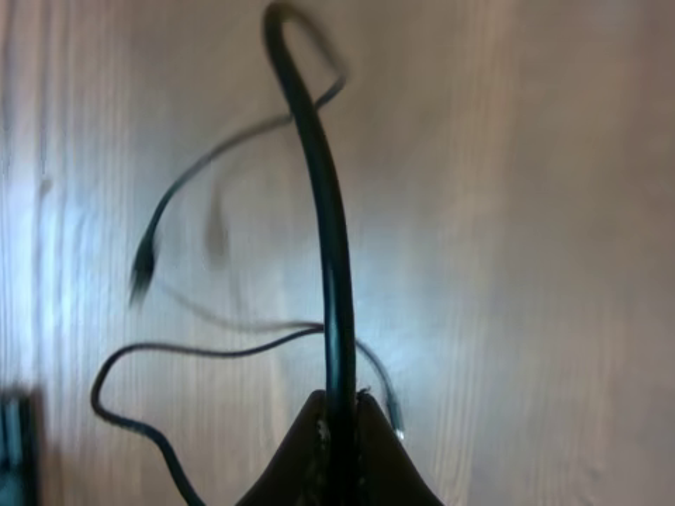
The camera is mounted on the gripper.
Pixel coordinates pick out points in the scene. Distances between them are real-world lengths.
### How distant is pixel column 388, row 465 from pixel column 179, row 189?
~329 millimeters

### what depth is pixel column 367, row 184 at
~362 millimeters

### Distance of pixel column 558, row 85 from the lens?
~356 millimeters

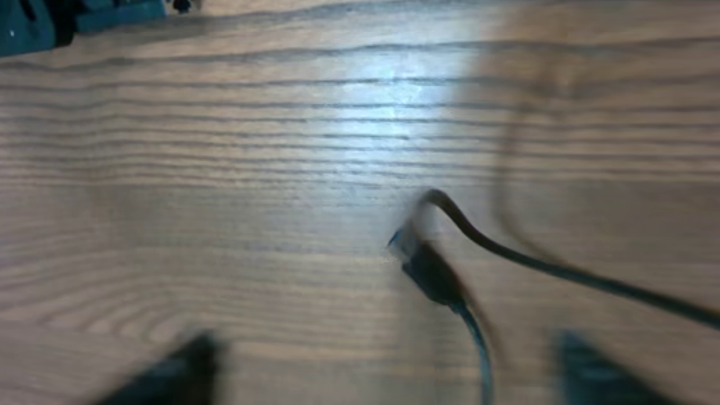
### How distant is pixel column 115, row 106 from pixel column 446, row 10?
~183 millimeters

### what depth is pixel column 446, row 10 at
~165 millimeters

### Distance of pixel column 201, row 204 from the lens?
~255 millimeters

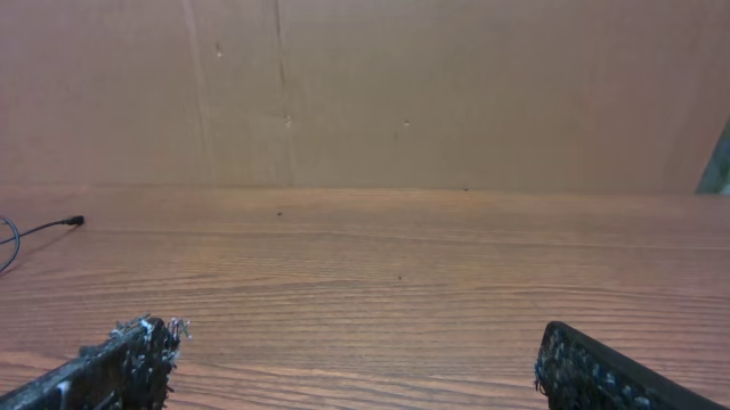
### How distant is pixel column 42, row 327 from pixel column 415, row 372?
~354 millimeters

### what depth is pixel column 84, row 254 at
~464 millimeters

### Distance of pixel column 310, row 123 from the lens?
~601 millimeters

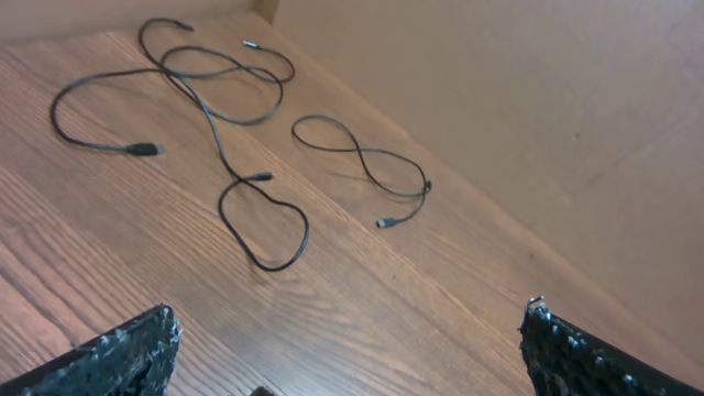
### How distant is pixel column 525, row 274 from pixel column 477, row 298?
~189 millimeters

### what depth is pixel column 525, row 274 at
~738 millimeters

### Distance of pixel column 477, row 298 from the lens?
~614 millimeters

